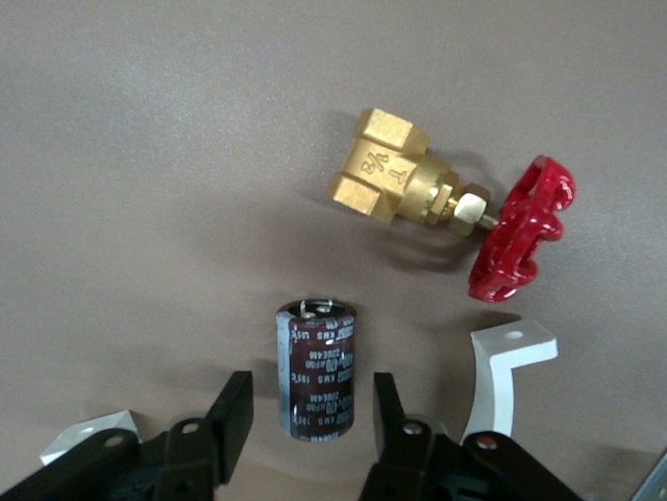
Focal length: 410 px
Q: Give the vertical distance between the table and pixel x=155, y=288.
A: Approx. 0 millimetres.
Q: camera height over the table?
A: Approx. 161 millimetres.
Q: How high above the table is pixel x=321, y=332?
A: Approx. 25 millimetres.
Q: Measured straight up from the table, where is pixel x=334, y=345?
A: Approx. 24 millimetres.
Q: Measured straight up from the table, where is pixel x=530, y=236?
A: Approx. 46 millimetres.
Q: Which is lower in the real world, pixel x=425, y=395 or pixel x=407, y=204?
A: Pixel x=425, y=395.
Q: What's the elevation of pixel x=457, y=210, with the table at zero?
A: Approx. 24 millimetres.
